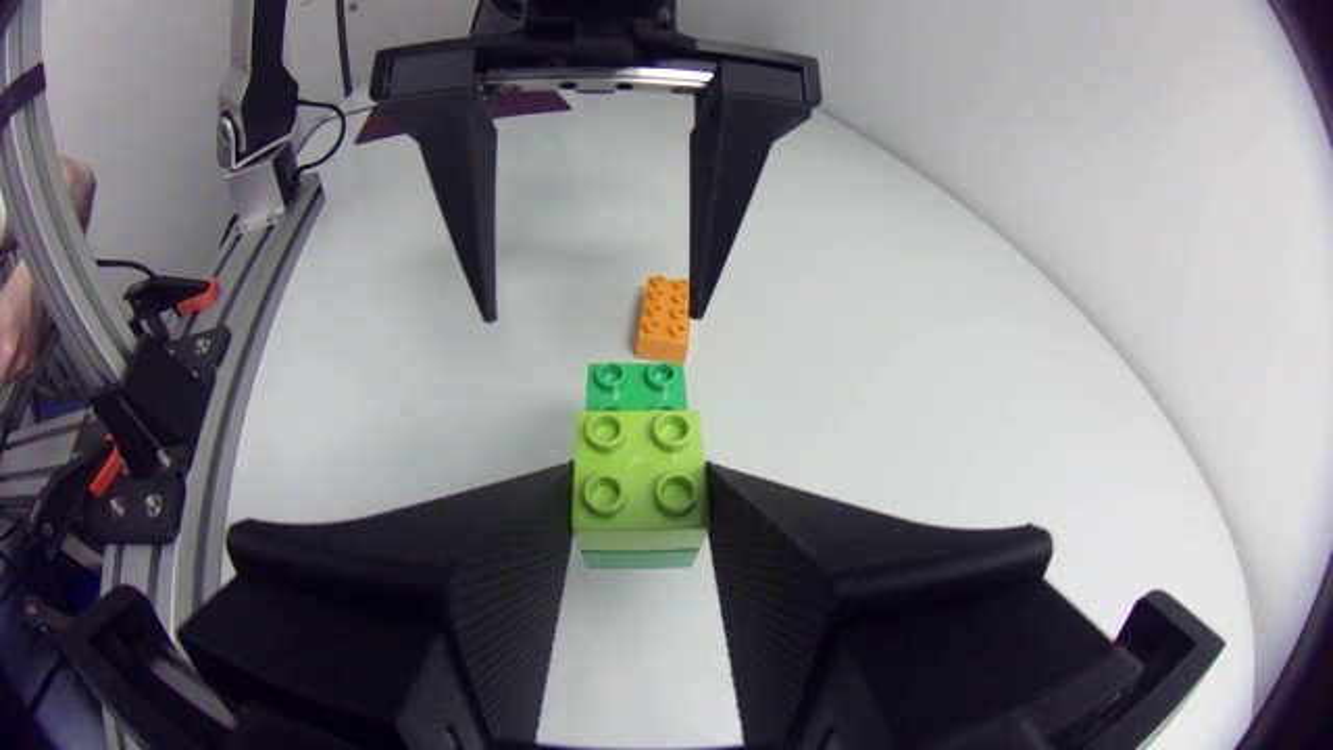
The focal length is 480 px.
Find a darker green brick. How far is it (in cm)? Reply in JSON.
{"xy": [630, 386], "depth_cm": 14.7}
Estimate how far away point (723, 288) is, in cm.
36.4
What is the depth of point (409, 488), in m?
0.219
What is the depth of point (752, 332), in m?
0.330
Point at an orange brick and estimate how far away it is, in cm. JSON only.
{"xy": [663, 319], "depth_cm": 30.1}
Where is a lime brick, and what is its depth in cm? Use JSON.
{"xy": [642, 473], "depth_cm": 11.5}
